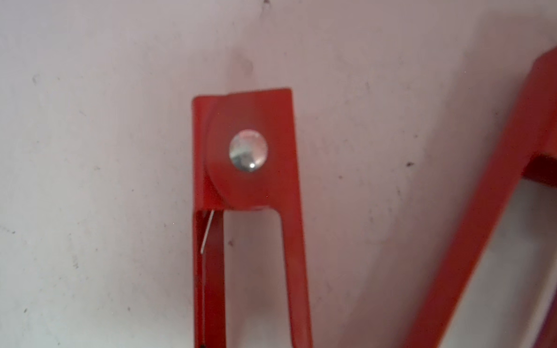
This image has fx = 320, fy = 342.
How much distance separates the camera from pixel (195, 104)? 0.106 m.
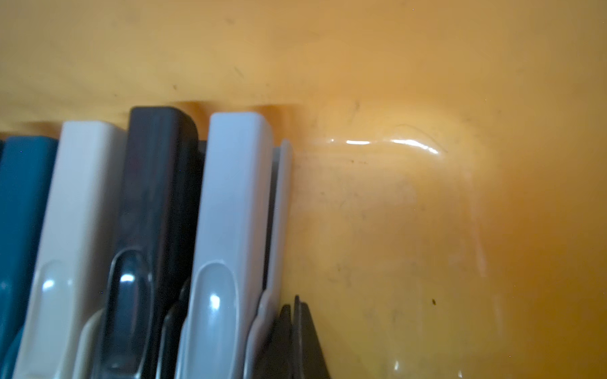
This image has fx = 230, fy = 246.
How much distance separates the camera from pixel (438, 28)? 0.065 m.
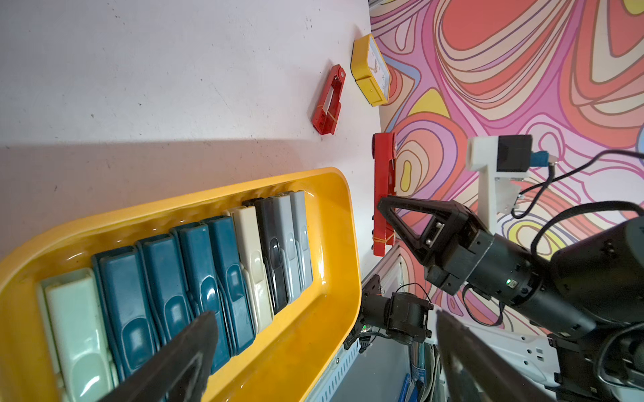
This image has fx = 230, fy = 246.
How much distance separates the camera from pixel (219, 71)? 0.265 m.
